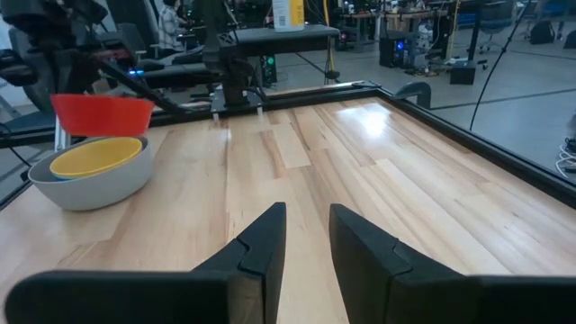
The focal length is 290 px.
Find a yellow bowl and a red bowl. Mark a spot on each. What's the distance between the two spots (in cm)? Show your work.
Yellow bowl: at (101, 156), depth ≈ 45.6 cm
Red bowl: at (93, 115), depth ≈ 34.8 cm
Difference in the image plane ≈ 7.5 cm
Depth difference = 45.6 − 34.8 = 10.8 cm
Distance = √(difference in the image plane² + depth difference²) = √(7.5² + 10.8²) = 13.1 cm
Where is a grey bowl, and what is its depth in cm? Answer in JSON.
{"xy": [91, 193], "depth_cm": 38.1}
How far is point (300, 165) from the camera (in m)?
0.47
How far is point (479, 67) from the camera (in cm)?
376.0
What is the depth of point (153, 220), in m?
0.38
